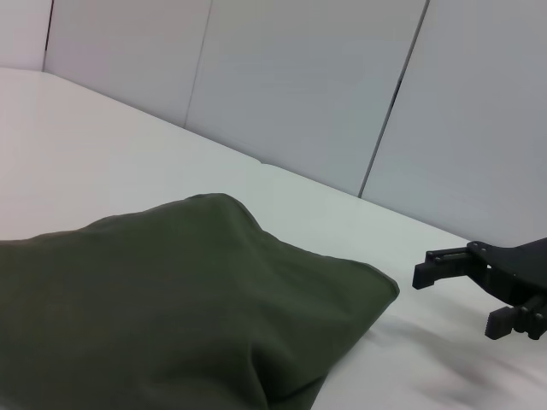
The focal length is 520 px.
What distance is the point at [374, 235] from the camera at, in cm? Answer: 69cm or so.
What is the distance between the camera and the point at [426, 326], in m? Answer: Approximately 0.47m.
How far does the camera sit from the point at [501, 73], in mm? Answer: I'd estimate 738mm.
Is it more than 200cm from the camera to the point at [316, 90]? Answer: nope
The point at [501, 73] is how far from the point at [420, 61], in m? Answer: Somewhere around 0.11m.
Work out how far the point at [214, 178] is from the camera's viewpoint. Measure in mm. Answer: About 734mm.
